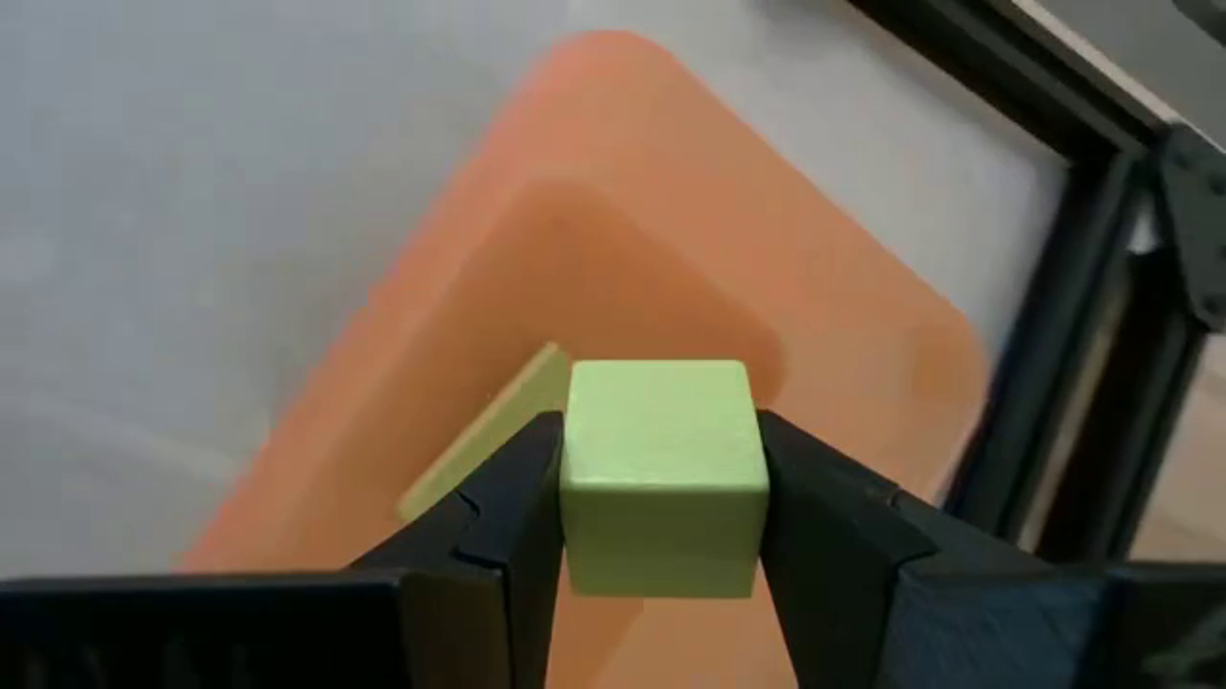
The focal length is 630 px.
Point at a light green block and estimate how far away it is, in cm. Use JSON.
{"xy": [665, 487], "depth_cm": 8.4}
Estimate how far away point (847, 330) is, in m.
0.220
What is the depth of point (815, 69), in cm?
21.4
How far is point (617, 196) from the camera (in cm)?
19.7
